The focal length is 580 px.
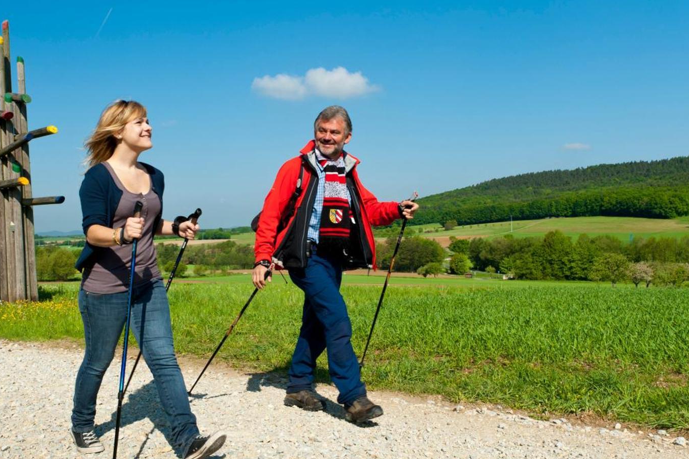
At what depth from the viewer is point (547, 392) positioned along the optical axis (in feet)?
17.4

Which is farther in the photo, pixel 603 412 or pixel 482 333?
pixel 482 333

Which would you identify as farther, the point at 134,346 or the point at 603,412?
the point at 134,346

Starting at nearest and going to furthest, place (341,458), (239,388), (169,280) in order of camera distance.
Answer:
(341,458)
(169,280)
(239,388)

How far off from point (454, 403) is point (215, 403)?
2175mm

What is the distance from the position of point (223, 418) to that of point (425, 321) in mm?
4138

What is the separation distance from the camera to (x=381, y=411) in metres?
4.60

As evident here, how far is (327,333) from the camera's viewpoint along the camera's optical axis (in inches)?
189

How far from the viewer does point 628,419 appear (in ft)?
15.7

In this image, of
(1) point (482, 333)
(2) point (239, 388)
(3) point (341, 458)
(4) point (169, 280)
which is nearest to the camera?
(3) point (341, 458)

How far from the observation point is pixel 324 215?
16.2 ft

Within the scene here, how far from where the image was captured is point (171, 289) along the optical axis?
1396cm

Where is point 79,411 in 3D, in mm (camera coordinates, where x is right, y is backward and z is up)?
(-1900, -4068, -1306)

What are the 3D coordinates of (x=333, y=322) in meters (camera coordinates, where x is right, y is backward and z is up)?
(-0.10, -4.77, -0.76)

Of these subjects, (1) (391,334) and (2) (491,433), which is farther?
(1) (391,334)

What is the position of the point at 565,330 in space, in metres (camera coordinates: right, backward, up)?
(2.78, -7.47, -1.28)

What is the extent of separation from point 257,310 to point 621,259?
33.2 m

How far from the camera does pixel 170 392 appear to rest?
3.89 meters

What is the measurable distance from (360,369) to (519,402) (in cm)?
162

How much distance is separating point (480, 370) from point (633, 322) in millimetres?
3239

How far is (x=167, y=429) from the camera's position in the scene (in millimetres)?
4543

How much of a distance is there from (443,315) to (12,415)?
5995 mm

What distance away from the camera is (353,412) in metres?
4.59
